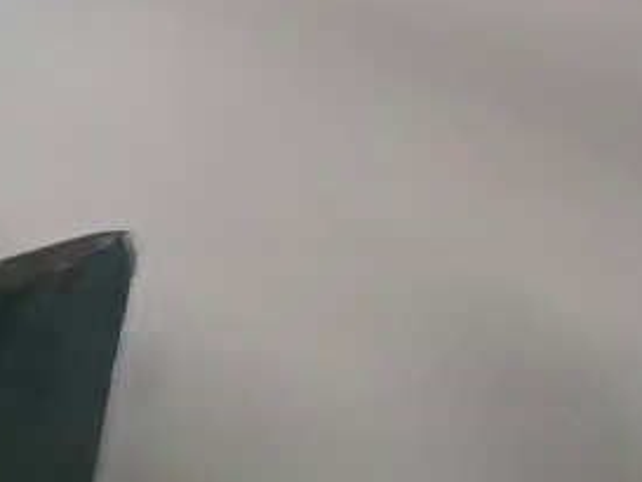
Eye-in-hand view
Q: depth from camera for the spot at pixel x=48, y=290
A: 8.0cm
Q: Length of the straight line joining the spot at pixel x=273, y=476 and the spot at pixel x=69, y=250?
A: 3.6cm
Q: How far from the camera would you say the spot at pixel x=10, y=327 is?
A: 7.3cm
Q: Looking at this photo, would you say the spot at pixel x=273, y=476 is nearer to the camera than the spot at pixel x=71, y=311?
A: no
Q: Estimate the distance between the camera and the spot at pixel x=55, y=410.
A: 8.1cm
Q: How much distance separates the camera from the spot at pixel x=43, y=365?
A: 7.9cm
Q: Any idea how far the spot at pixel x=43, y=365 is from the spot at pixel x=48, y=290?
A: 0.6cm
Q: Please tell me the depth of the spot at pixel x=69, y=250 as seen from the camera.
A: 9.3cm
